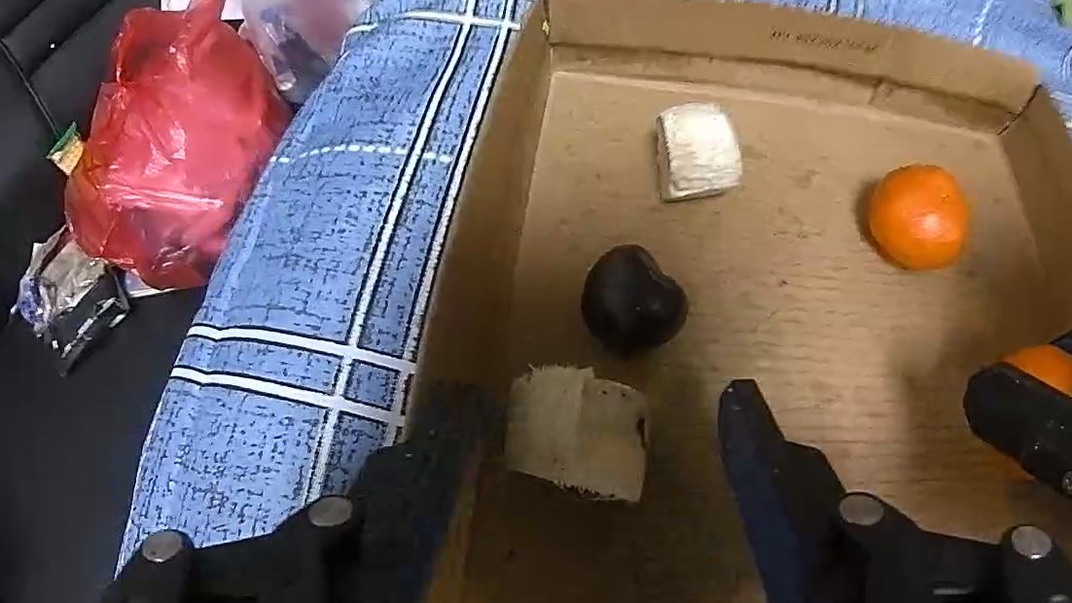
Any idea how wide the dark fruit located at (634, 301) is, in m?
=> around 0.027 meters
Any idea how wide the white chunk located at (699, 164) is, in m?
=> around 0.024 meters
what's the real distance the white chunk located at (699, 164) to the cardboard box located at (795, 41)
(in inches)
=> around 2.8 inches
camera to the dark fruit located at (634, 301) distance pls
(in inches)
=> around 5.7 inches
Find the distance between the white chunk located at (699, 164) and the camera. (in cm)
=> around 16.7 centimeters
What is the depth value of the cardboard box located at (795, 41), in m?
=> around 0.198 meters
